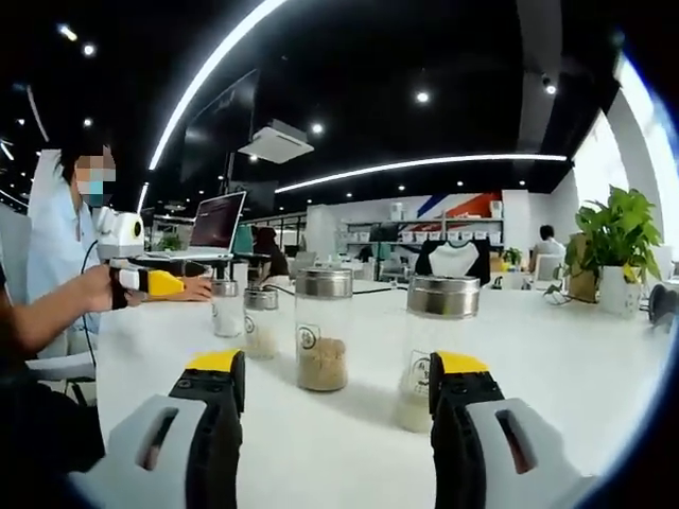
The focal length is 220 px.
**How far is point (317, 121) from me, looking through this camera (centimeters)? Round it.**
312cm

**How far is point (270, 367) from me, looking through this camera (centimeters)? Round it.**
23cm

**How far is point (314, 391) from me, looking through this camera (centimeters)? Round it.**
19cm

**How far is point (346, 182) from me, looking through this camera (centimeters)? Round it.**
548cm

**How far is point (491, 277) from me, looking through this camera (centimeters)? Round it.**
217cm

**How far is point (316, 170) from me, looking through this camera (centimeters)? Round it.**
490cm

